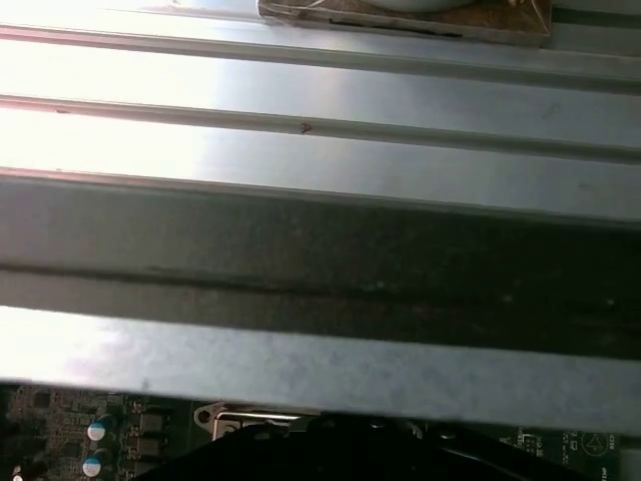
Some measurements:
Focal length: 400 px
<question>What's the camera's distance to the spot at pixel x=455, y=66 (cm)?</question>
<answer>21.9 centimeters</answer>
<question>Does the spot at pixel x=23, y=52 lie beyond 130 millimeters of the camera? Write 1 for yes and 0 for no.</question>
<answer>1</answer>
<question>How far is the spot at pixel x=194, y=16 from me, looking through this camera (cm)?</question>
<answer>22.2 centimeters</answer>
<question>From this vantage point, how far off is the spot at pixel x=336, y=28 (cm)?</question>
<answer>22.1 centimeters</answer>
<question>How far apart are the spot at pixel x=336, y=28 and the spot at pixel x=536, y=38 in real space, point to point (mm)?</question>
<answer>110 millimeters</answer>
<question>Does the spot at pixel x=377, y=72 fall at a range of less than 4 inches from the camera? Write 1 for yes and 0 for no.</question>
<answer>0</answer>
